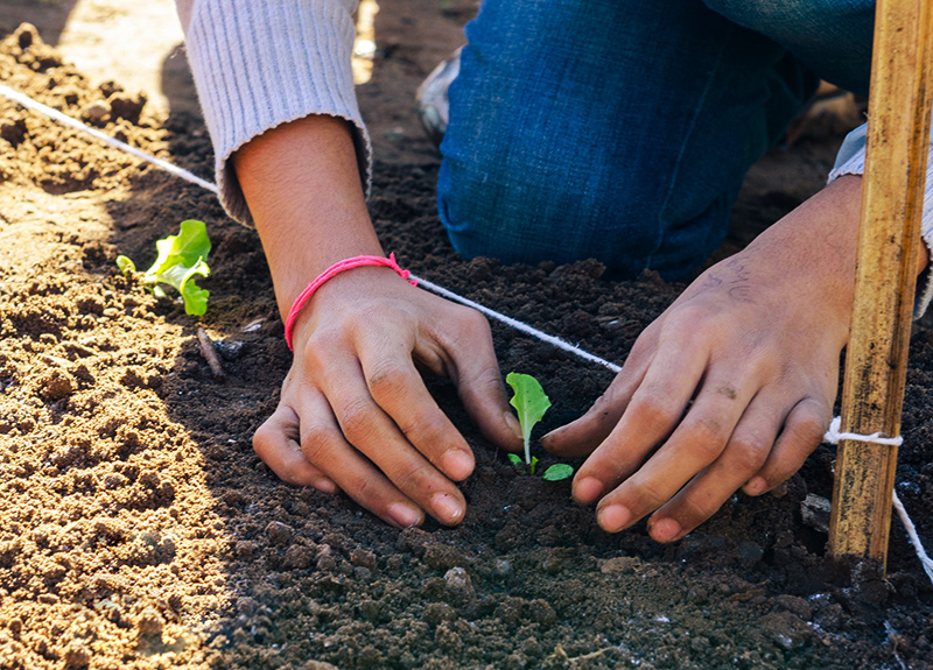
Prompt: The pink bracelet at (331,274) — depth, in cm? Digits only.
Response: 58

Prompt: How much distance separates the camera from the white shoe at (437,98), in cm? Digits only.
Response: 91

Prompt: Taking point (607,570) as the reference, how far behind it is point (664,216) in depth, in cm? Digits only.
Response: 22

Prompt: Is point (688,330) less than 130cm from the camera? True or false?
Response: true

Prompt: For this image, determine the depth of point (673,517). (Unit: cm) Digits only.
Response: 51

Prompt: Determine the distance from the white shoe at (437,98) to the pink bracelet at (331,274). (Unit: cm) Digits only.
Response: 36

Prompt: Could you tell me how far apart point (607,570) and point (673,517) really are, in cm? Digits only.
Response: 3

